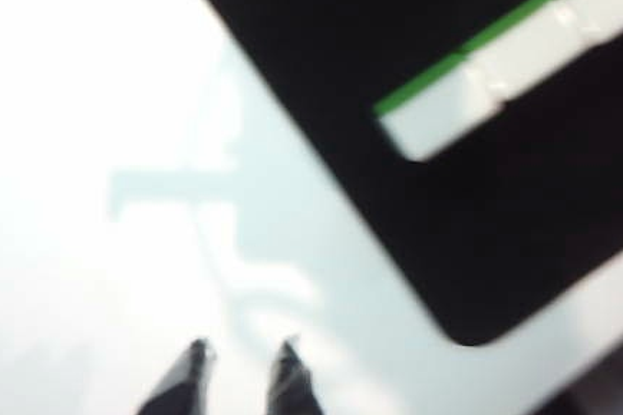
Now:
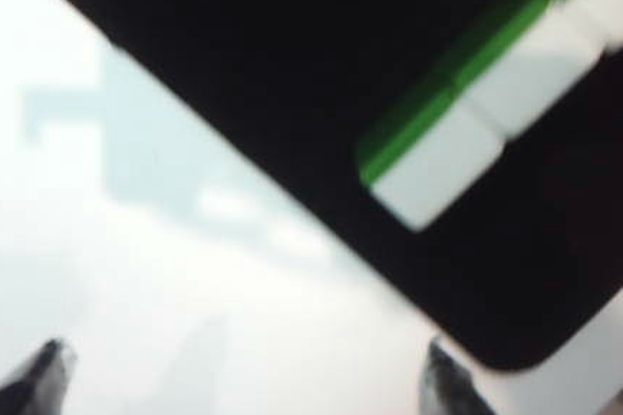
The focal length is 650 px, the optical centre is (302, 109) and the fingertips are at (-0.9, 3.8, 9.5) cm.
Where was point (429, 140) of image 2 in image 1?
[438, 87]
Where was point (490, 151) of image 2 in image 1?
[486, 106]
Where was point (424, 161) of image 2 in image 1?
[431, 103]
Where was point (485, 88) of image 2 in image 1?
[489, 56]
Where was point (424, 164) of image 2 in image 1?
[430, 105]
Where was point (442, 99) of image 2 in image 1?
[452, 59]
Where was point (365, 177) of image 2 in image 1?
[377, 109]
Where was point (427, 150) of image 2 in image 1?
[435, 94]
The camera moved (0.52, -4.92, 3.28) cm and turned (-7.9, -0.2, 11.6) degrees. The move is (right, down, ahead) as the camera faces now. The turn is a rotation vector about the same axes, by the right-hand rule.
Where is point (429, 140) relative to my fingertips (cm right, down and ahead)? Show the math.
In image 1: (438, 87)
Lens distortion: small
Without the rotation = (438, 87) rotated by (7.9, 0.2, -11.6) degrees = (426, -31)
Shift in y = -31 - 140 = -171 px
Pixels from centre = -31 - 109 = -140 px
Depth = (focal length * move down - pixels from centre * move ahead) / shift = (650 * (-4.92) - (-140) * 3.28) / (-171) = (-3198 - (-459.2)) / (-171) = -2738.8 / (-171) = 16.0 cm
Right of the camera = (x - centre x) * depth / focal length = (429 - 302) * 16.0 / 650 = 3.1 cm
Down from the camera = (y - centre y) * depth / focal length = (140 - 109) * 16.0 / 650 = 0.8 cm
From the fingertips = (right, down, depth) - fingertips = (3.1, 0.8, 16.0) - (-0.9, 3.8, 9.5) = (4.0, -3.0, 6.5) cm
Between the fingers? no
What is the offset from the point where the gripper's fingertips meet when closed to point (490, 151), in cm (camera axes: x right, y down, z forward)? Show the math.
In image 1: (486, 106)
Lens distortion: small
Without the rotation = (486, 106) rotated by (7.9, 0.2, -11.6) degrees = (477, -22)
Shift in y = -22 - 151 = -173 px
Pixels from centre = -22 - 109 = -131 px
Depth = (focal length * move down - pixels from centre * move ahead) / shift = (650 * (-4.92) - (-131) * 3.28) / (-173) = (-3198 - (-429.68)) / (-173) = -2768.32 / (-173) = 16.0 cm
Right of the camera = (x - centre x) * depth / focal length = (490 - 302) * 16.0 / 650 = 4.6 cm
Down from the camera = (y - centre y) * depth / focal length = (151 - 109) * 16.0 / 650 = 1.0 cm
From the fingertips = (right, down, depth) - fingertips = (4.6, 1.0, 16.0) - (-0.9, 3.8, 9.5) = (5.5, -2.8, 6.5) cm
Between the fingers? no
